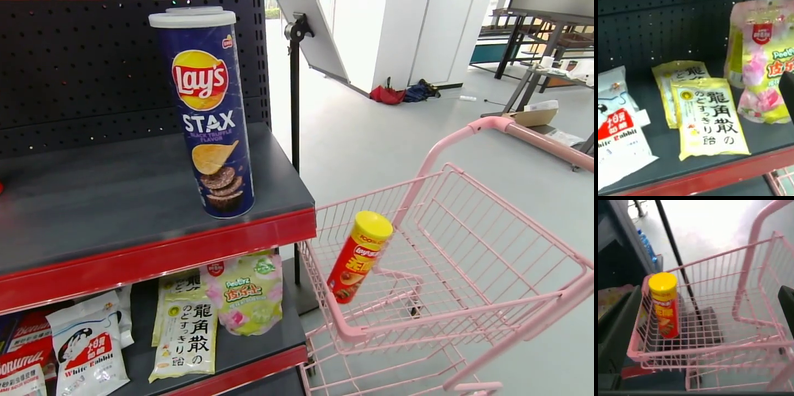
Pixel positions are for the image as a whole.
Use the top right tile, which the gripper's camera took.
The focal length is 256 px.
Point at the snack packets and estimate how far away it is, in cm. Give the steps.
Pixel: (705, 108)
Endpoints: (678, 121), (737, 114)
Apparent size = √((737 − 678)² + (121 − 114)²) = 59 px
Physical size ≈ 12.2 cm
Depth = focal length × physical size ÷ apparent size = 256 × 12.2 ÷ 59 = 52.9 cm
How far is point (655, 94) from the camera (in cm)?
58.5
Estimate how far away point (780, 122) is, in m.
0.53
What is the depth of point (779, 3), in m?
0.50
